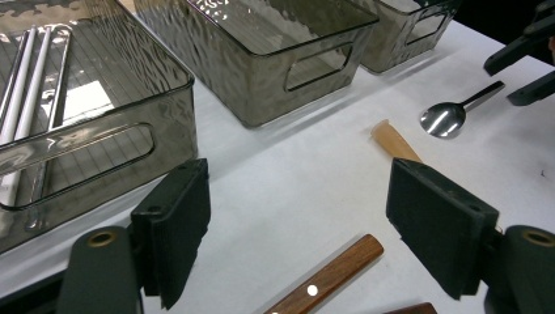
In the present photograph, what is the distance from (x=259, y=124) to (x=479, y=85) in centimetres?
30.7

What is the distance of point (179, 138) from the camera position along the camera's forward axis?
199 mm

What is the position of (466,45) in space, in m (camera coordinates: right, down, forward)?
(0.297, -0.176, 0.441)

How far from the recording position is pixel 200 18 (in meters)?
0.24

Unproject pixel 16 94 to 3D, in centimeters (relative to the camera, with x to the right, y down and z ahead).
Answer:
(-22.5, -5.4, 24.3)

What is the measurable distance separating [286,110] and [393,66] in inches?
7.00

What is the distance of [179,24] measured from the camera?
0.28 metres

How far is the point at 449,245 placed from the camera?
7.2cm

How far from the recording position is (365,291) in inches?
7.26

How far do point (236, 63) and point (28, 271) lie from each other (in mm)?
191

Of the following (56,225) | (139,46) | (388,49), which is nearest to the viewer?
(56,225)

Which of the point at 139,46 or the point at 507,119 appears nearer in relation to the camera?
the point at 139,46

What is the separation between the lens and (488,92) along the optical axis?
345 mm

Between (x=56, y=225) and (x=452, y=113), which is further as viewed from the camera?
(x=452, y=113)

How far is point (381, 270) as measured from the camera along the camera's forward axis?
195mm

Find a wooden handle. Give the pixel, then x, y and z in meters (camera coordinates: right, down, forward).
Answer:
(331, 278), at (0.034, 0.076, 0.178)

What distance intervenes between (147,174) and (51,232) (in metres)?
0.07

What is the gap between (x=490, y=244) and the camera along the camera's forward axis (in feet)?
0.22
